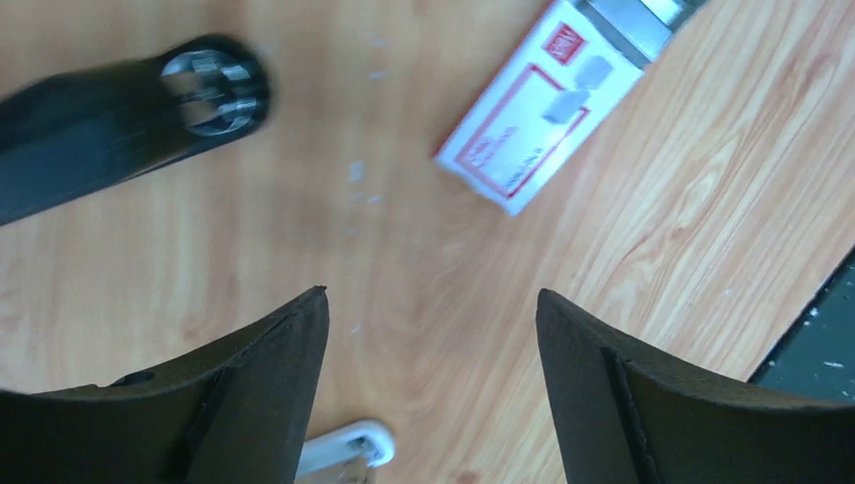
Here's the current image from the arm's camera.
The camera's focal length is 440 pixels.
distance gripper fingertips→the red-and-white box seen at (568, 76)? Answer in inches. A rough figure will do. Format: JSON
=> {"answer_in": 3}
